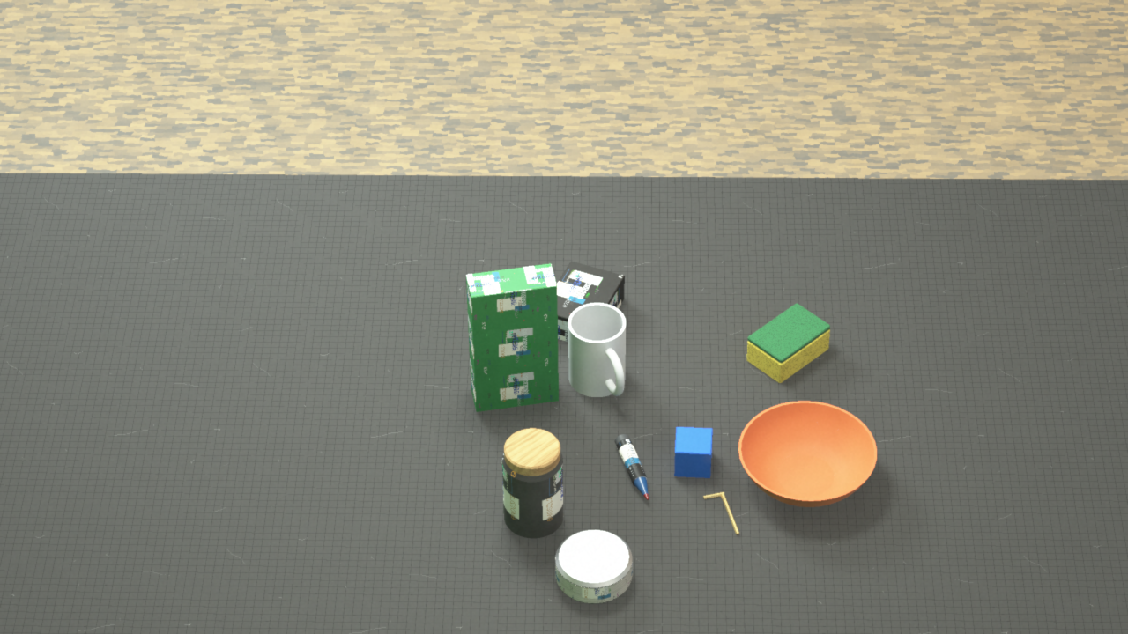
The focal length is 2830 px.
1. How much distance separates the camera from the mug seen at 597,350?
3.30 meters.
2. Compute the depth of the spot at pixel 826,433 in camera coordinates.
3.28 meters.
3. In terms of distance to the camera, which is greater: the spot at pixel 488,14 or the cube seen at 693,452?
The spot at pixel 488,14.
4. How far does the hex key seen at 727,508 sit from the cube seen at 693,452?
0.08 meters.
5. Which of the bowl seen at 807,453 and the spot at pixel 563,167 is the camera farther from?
The spot at pixel 563,167.
